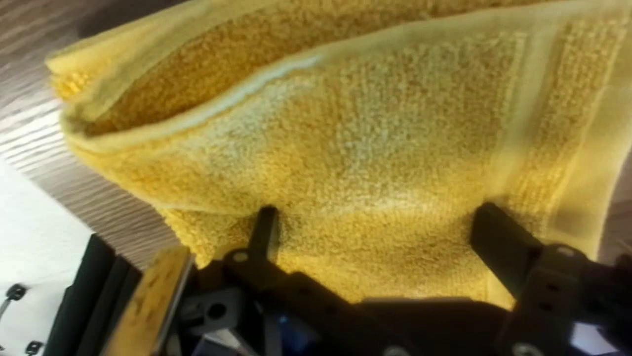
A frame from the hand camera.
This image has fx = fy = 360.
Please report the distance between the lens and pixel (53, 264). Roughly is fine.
51 inches

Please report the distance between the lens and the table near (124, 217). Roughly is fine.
7 inches

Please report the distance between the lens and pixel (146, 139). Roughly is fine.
5 inches

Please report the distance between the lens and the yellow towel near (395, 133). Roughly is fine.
5 inches

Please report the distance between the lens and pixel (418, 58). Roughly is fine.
5 inches

